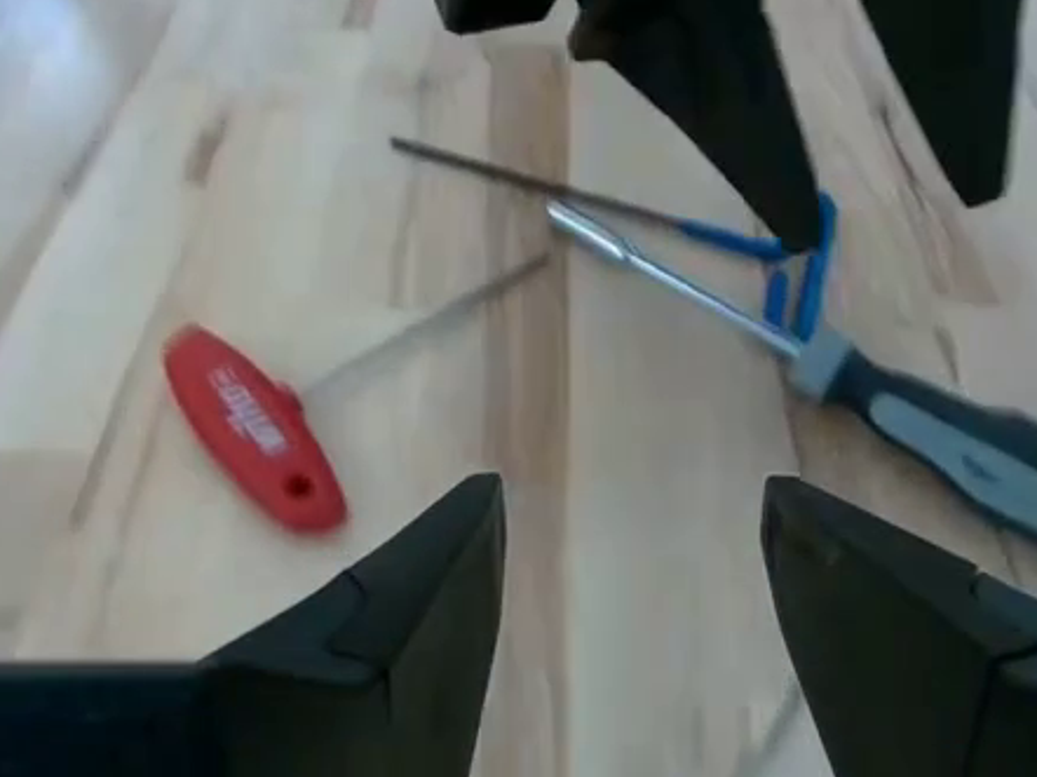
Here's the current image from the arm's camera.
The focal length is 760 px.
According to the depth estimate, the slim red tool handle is 20 cm from the camera.
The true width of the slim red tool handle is 3 cm.
